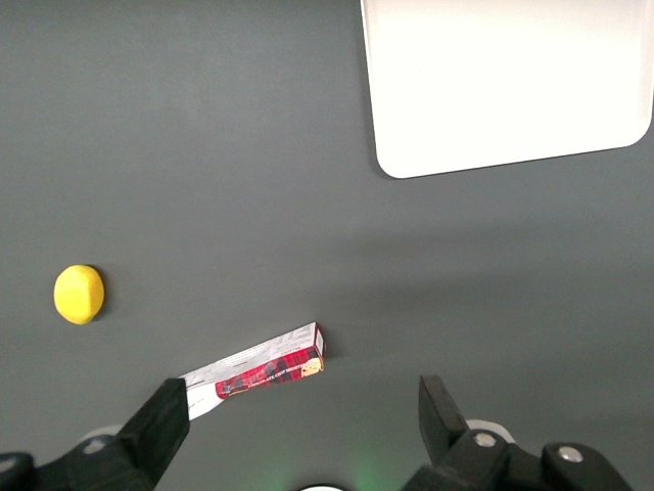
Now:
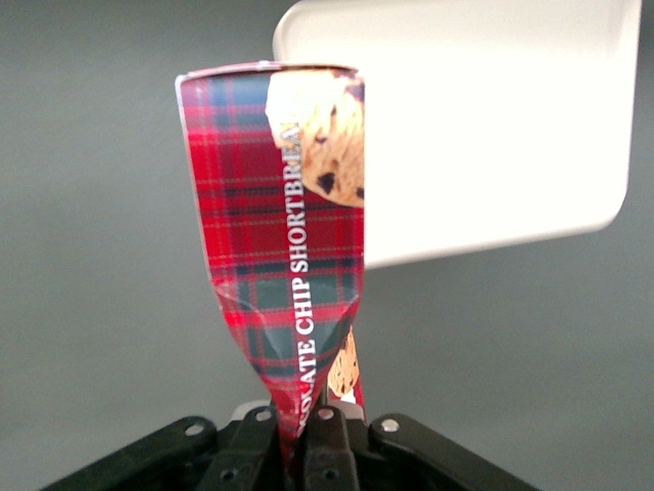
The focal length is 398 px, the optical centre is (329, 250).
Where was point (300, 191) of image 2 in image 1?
out of view
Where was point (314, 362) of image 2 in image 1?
moved
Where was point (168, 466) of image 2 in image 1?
on the gripper
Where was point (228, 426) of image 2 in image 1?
on the gripper
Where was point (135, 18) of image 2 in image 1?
out of view
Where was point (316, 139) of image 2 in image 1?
out of view
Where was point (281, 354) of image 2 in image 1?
moved
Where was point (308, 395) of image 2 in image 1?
moved
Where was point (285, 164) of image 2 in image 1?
out of view
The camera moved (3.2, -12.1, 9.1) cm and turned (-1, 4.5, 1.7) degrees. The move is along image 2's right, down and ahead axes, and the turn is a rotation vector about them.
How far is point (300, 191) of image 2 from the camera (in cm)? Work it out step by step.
In image 1: out of view, so can't triangulate
Depth by eye ≈ 9.7 cm
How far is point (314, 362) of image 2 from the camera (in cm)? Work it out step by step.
In image 1: it moved, so can't triangulate
Depth by eye ≈ 10.8 cm
